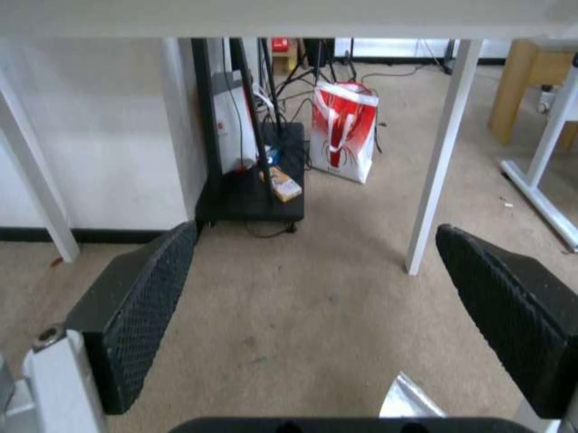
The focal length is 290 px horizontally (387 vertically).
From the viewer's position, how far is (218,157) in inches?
42.63

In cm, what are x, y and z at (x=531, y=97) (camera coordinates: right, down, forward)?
(188.7, -71.0, 225.0)

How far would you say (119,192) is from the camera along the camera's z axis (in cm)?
101.0

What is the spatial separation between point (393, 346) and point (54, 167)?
45.84 inches

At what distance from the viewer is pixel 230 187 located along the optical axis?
1.216m

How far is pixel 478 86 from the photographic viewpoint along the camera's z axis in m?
2.395

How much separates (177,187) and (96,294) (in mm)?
991

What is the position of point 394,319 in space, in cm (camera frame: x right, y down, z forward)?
(31.9, 23.3, 89.5)

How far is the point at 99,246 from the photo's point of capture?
43.23 inches

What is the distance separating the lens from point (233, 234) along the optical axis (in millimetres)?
1148

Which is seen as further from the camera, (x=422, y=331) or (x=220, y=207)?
(x=220, y=207)

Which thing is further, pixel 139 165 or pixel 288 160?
pixel 288 160

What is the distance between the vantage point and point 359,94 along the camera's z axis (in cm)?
129.2

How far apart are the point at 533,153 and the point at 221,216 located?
173.4cm

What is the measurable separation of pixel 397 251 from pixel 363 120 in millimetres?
451

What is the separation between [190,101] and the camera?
105.6 centimetres

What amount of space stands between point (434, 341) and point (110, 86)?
3.577ft

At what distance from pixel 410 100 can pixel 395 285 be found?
5.084ft

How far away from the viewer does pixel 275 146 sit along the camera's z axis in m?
1.433

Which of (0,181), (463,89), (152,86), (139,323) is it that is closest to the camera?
(139,323)

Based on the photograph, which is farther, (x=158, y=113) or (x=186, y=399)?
(x=158, y=113)

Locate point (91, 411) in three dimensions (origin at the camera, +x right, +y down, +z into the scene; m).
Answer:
(-0.038, 0.028, 0.056)

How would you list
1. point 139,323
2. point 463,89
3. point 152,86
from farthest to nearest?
1. point 152,86
2. point 463,89
3. point 139,323
